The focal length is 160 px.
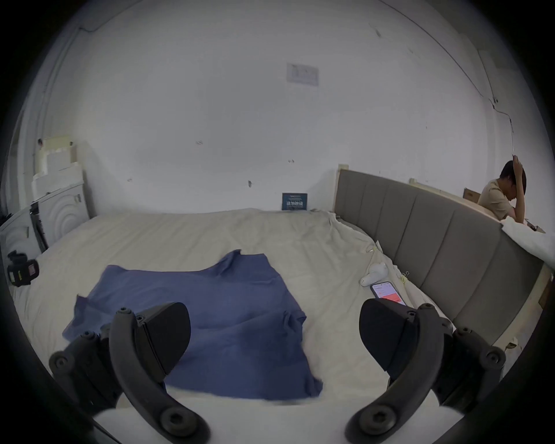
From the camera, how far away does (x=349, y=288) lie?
1.397 ft

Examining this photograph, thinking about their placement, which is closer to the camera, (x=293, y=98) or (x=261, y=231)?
(x=261, y=231)

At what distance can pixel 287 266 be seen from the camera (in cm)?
53.4

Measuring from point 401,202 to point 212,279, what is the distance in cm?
67.4

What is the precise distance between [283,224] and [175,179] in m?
0.81

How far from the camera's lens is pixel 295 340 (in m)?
0.28

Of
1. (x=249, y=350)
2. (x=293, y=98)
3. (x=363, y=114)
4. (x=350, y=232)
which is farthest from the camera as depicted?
(x=363, y=114)

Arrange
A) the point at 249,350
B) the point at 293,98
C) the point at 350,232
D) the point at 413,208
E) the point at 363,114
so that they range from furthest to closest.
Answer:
the point at 363,114 > the point at 293,98 > the point at 350,232 > the point at 413,208 > the point at 249,350

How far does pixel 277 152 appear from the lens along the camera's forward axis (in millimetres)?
1001

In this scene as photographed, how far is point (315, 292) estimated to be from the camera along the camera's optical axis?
42.4cm

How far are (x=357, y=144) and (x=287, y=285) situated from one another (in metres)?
1.09

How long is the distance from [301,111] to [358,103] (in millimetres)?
459

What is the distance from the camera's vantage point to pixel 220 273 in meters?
0.46

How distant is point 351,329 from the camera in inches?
12.01

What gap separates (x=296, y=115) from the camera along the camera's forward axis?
918mm

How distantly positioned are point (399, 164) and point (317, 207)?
86.1 cm

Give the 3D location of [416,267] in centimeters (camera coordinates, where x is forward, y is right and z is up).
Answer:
(38.6, 44.1, -14.2)

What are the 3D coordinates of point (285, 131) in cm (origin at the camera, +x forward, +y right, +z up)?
(95.3, 5.0, 58.5)

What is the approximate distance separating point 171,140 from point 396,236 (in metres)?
1.35

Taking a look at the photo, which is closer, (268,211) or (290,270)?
(290,270)

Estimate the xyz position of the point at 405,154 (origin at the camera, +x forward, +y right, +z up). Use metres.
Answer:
(1.079, 1.127, 0.601)

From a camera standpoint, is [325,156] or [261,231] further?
[325,156]

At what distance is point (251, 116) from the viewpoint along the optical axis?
894mm
